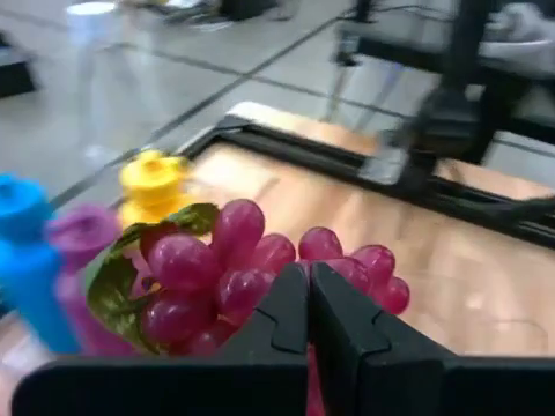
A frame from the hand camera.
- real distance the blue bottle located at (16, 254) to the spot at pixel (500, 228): 61.6 centimetres
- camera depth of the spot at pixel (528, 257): 53.6 centimetres
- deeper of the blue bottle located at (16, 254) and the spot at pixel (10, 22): the spot at pixel (10, 22)
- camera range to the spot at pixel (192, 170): 64.2 centimetres
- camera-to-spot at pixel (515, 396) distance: 3.6 centimetres
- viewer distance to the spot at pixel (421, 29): 90.4 centimetres
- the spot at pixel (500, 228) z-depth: 57.4 centimetres
